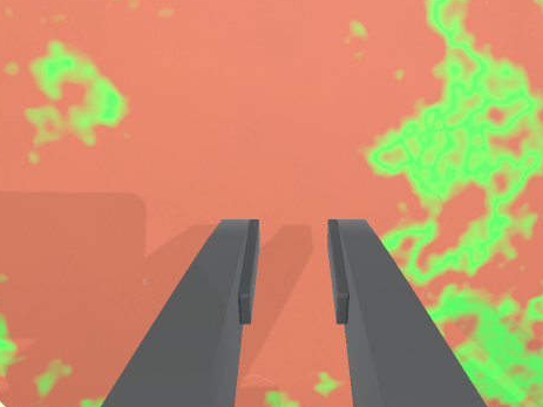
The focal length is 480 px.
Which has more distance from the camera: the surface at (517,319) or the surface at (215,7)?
the surface at (517,319)
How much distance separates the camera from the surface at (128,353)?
0.133 m
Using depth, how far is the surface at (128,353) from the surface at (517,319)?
0.109 m
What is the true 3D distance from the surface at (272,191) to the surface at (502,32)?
0.069 m
